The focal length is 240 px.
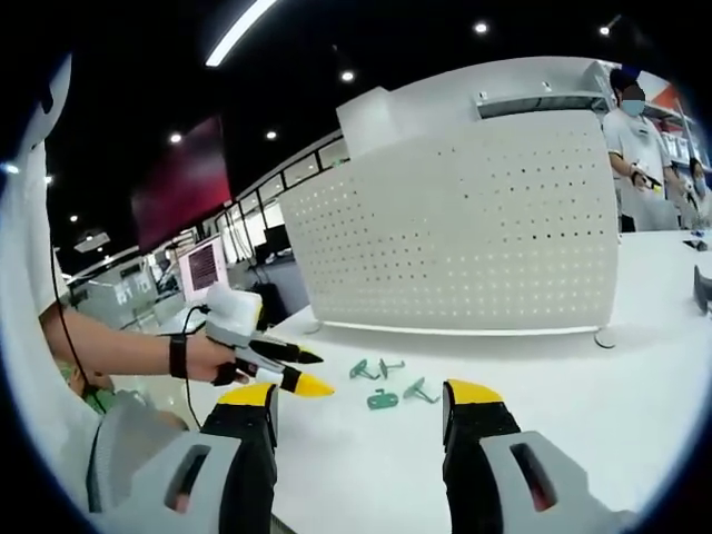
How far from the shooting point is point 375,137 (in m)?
2.489

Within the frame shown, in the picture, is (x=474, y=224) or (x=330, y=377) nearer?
(x=474, y=224)

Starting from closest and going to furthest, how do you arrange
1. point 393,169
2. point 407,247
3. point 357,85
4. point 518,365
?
1. point 518,365
2. point 393,169
3. point 407,247
4. point 357,85

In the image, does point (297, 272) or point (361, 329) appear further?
point (297, 272)

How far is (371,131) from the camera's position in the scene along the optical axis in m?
2.485

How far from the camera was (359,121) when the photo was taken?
2.504 meters

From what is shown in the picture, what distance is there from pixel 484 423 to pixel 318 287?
22.23 inches

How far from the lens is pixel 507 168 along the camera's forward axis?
0.277m

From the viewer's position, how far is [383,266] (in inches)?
18.54

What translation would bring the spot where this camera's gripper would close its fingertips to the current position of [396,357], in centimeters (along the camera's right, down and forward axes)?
(5.8, 10.0, 29.1)

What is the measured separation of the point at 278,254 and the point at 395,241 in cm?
278.3

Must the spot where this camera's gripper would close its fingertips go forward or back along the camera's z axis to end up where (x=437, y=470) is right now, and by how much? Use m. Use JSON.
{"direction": "forward", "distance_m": 0.051}

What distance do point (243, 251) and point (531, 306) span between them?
6170mm

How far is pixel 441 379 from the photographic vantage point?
32.5cm

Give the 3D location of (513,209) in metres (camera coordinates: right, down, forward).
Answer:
(0.236, -0.100, 0.296)

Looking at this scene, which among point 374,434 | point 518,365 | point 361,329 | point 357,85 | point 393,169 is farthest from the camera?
point 357,85

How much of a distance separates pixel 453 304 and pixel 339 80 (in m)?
3.294

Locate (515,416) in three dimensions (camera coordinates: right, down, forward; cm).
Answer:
(19.3, 17.6, 20.4)

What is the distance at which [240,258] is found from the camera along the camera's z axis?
18.332ft

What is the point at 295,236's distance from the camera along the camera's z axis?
58.8cm

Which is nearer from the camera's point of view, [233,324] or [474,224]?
[233,324]

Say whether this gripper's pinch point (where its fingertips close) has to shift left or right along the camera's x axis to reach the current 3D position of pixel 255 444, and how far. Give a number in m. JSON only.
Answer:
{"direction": "left", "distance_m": 0.047}

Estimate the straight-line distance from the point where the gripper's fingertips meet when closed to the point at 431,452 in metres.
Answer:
0.184

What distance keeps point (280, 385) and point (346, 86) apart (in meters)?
3.468

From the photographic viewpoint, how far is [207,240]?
783mm

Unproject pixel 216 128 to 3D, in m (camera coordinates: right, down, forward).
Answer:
(-0.480, -0.492, 0.566)

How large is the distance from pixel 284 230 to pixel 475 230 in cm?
297.3
